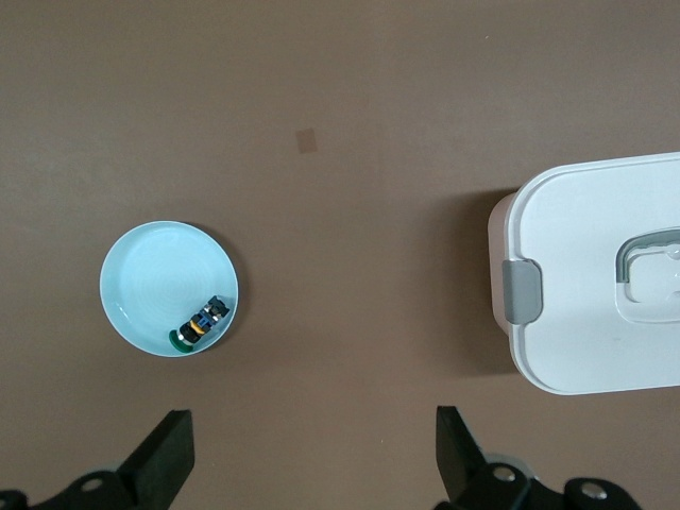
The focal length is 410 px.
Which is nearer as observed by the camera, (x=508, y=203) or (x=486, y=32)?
(x=508, y=203)

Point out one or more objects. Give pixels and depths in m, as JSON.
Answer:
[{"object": "light-blue dish", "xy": [149, 283], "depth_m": 0.562}]

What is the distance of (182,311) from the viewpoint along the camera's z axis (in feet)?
1.856

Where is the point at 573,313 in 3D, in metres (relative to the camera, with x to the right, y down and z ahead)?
(0.231, 0.055, 0.411)

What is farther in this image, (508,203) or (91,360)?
(91,360)

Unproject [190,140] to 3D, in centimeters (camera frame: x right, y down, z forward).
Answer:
(-20.1, -15.7, 54.0)

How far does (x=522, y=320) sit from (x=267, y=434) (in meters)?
0.392

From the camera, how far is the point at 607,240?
0.403 m

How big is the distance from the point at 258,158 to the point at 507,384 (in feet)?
1.531

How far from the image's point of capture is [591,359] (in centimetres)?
41.7

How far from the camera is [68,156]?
542 millimetres

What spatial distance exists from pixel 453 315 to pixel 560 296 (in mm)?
179

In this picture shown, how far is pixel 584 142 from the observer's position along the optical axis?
21.29 inches

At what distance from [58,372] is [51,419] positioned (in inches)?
2.86

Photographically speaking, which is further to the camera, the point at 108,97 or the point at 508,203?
the point at 108,97

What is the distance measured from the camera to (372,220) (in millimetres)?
554

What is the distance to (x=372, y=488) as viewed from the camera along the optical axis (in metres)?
0.605

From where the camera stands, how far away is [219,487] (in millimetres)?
604
